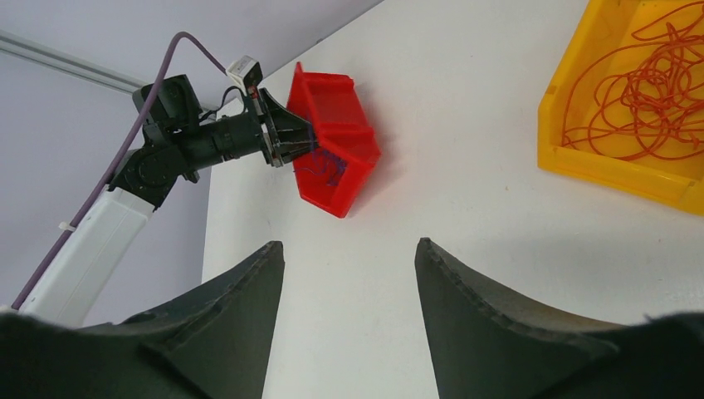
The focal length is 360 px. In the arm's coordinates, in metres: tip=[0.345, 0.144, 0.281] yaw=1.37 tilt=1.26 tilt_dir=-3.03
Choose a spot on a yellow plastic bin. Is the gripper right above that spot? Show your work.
Yellow plastic bin: at (663, 180)
Going straight down, the gripper lands at: (547, 272)
Error right in the picture ≈ 0.097 m
Error up in the picture ≈ 0.059 m
Picture right, in the arm's axes = (cos(yaw), sin(yaw)) = (cos(1.37), sin(1.37)) = (0.199, 0.980)
Picture up, in the arm's axes = (-sin(yaw), cos(yaw)) = (-0.980, 0.199)
Move = error right × picture right + error up × picture up = 0.097 × (0.199, 0.980) + 0.059 × (-0.980, 0.199) = (-0.039, 0.107) m
Target = tip + move = (0.345, 0.144) + (-0.039, 0.107) = (0.306, 0.251) m
Distance to move = √((-0.039)² + 0.107²) = 0.114 m
Lined up (within 0.02 m)? 0.114 ≥ 0.02, so no
